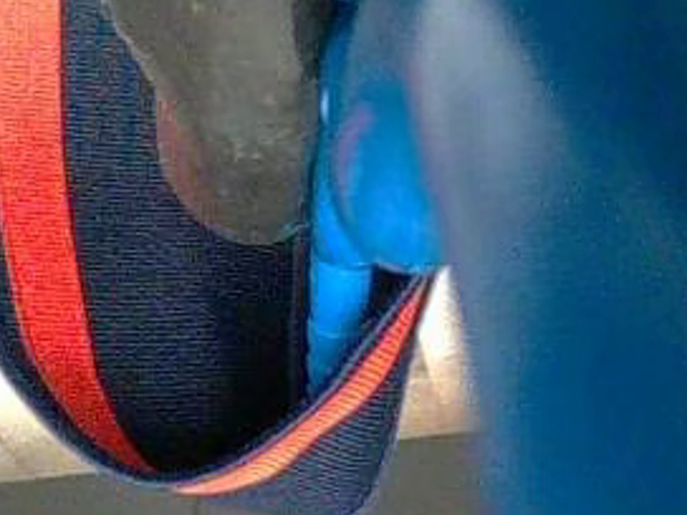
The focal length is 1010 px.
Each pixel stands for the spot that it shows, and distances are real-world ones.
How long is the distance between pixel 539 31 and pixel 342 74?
0.62 inches

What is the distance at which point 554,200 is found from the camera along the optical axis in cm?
4.9

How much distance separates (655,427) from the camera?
0.041 m

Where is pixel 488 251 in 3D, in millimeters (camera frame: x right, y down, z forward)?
(7, 0, 52)

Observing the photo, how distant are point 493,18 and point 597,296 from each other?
0.020 metres

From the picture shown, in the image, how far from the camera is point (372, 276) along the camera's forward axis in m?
0.077

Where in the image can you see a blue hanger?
(367, 180)

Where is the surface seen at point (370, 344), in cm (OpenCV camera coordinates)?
(0.2, 0.7, 7.8)

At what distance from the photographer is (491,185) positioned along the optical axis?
53 millimetres

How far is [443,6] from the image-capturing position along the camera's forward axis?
0.207ft

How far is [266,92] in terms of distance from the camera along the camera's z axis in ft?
0.226

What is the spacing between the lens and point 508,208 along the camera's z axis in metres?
0.051

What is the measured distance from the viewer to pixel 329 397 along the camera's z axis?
3.24 inches
